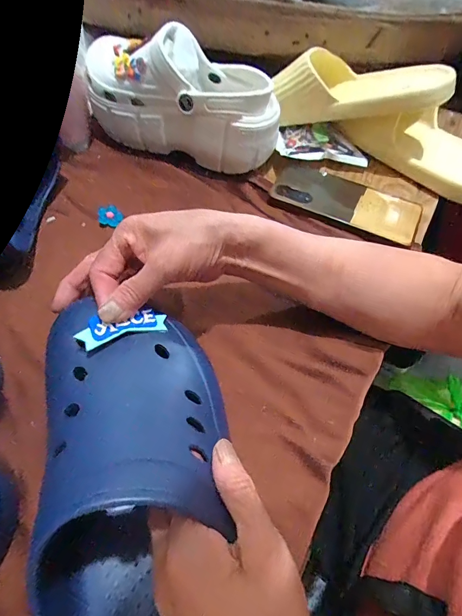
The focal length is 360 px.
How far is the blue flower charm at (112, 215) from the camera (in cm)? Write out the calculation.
Edge pixels: (97, 216), (124, 216)
Real size across the line of sight ≈ 2.9 cm
Size in the image = 124 - 97 = 27 px
Depth = focal length · real size / size in the image = 360 · 2.9 / 27 = 38.7 cm
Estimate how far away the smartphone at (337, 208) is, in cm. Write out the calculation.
Edge pixels: (276, 178), (416, 228)
Real size across the line of sight ≈ 17.0 cm
Size in the image = √((416 - 276)² + (228 - 178)²) = 149 px
Depth = focal length · real size / size in the image = 360 · 17.0 / 149 = 41.1 cm
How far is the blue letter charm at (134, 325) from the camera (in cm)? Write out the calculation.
Edge pixels: (74, 339), (165, 314)
Real size across the line of sight ≈ 6.8 cm
Size in the image = √((165 - 74)² + (339 - 314)²) = 94 px
Depth = focal length · real size / size in the image = 360 · 6.8 / 94 = 26.0 cm
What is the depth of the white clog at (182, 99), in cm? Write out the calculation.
Edge pixels: (85, 66), (279, 120)
Real size across the line of sight ≈ 23.4 cm
Size in the image = √((279 - 85)² + (120 - 66)²) = 201 px
Depth = focal length · real size / size in the image = 360 · 23.4 / 201 = 41.9 cm
